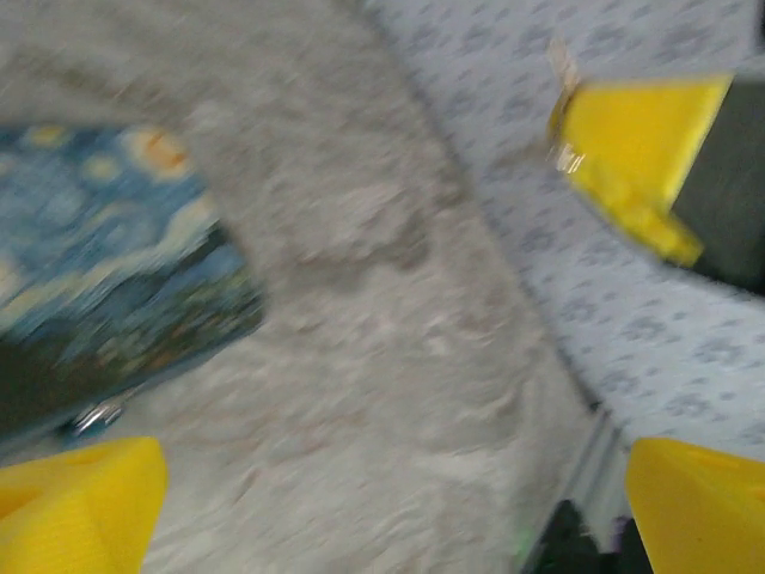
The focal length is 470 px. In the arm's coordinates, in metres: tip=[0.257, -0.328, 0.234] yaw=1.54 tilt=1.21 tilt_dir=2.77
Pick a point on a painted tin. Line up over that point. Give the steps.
Painted tin: pixel (114, 275)
Going straight down, the gripper lands at: (97, 558)
Gap right in the picture: about -0.049 m (measured in the arm's xy plane; from this camera angle, the point appears right of the landing spot)
Gap up in the picture: about 0.103 m
Picture right, in the arm's axes = (cos(yaw), sin(yaw)) = (cos(1.54), sin(1.54)) = (0.031, 1.000)
Picture up, in the arm's axes = (-sin(yaw), cos(yaw)) = (-1.000, 0.031)
Move = gap right * picture right + gap up * picture up = -0.049 * (0.031, 1.000) + 0.103 * (-1.000, 0.031) = (-0.105, -0.046) m
Target = tip + move = (0.257, -0.328) + (-0.105, -0.046) = (0.152, -0.374) m
Length of the move = sqrt((-0.105)^2 + (-0.046)^2) = 0.115 m
Lined up already (within 0.02 m)? 0.115 >= 0.02, so no
